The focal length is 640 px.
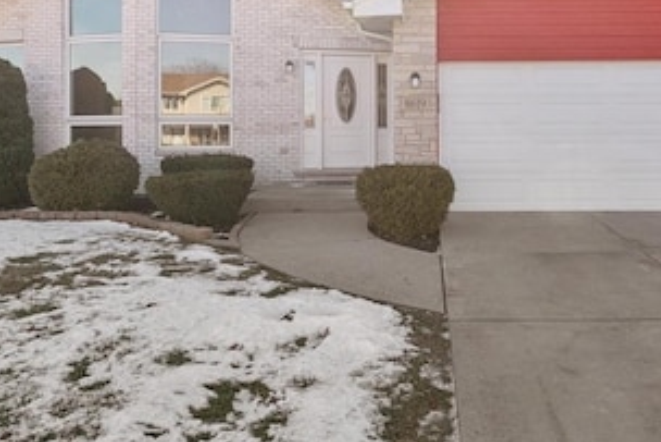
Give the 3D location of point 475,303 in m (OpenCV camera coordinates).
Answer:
(1.16, 0.65, 5.11)

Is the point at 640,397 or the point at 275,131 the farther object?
the point at 275,131

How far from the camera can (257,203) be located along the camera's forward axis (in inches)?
395

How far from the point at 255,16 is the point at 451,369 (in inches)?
346

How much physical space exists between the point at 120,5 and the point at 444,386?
33.1ft

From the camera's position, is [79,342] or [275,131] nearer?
[79,342]

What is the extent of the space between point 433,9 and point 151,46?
204 inches

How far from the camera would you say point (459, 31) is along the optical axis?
29.3 feet

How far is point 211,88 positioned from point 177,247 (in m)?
4.91

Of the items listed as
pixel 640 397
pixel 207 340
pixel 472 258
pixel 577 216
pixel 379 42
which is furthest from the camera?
pixel 379 42

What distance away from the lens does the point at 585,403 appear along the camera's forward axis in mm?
3359

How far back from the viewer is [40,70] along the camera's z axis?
12.3 metres

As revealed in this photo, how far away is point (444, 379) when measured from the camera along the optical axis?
379 centimetres

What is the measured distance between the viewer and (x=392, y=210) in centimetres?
730

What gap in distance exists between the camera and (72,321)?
16.5ft

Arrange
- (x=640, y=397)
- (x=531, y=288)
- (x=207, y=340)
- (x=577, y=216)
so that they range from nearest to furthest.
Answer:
(x=640, y=397), (x=207, y=340), (x=531, y=288), (x=577, y=216)

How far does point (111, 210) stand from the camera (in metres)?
9.78

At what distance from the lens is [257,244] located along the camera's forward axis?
24.3ft

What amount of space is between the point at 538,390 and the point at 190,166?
786cm

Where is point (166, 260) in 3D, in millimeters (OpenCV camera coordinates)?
(-1524, 333, 6751)

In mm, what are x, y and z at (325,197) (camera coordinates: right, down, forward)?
(-33, -403, 10217)

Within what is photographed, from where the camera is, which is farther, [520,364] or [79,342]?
[79,342]

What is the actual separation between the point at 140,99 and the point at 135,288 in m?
6.55
